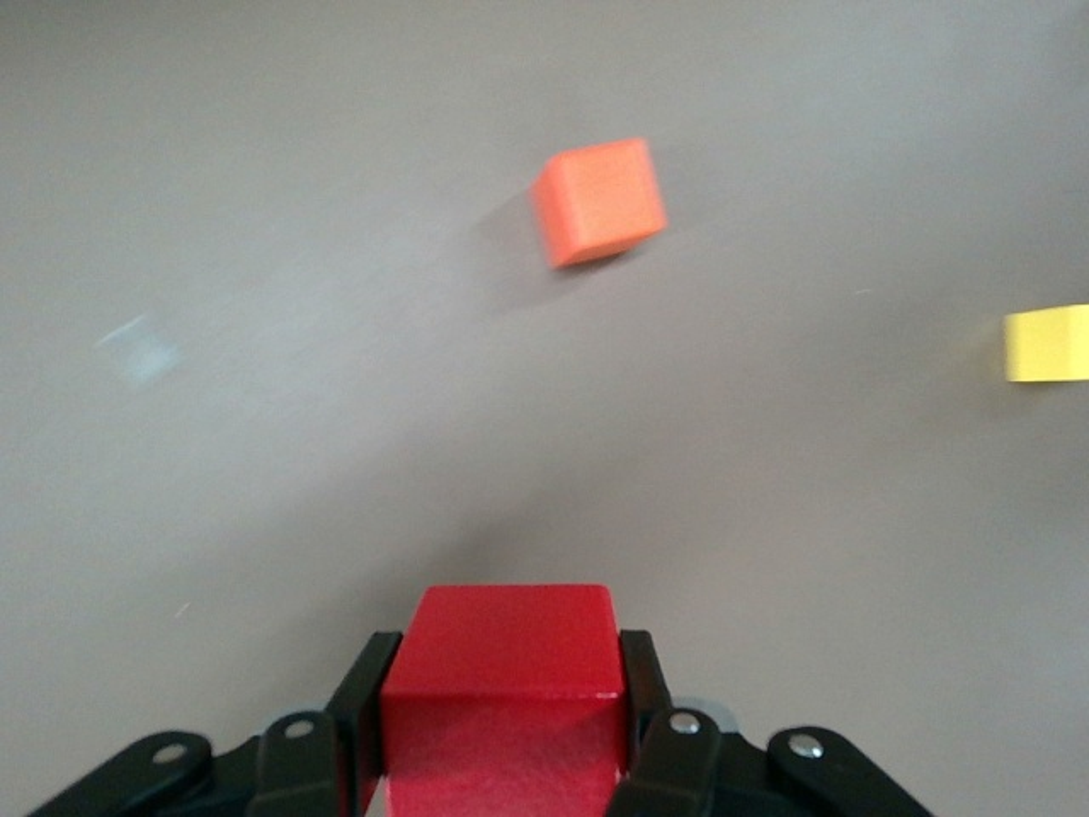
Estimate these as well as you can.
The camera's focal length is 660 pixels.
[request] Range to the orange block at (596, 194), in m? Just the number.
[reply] 0.343
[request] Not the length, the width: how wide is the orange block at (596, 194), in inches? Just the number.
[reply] 2.7
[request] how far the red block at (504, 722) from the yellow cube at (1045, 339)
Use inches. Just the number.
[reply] 19.2
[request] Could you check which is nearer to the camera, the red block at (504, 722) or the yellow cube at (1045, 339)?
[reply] red block
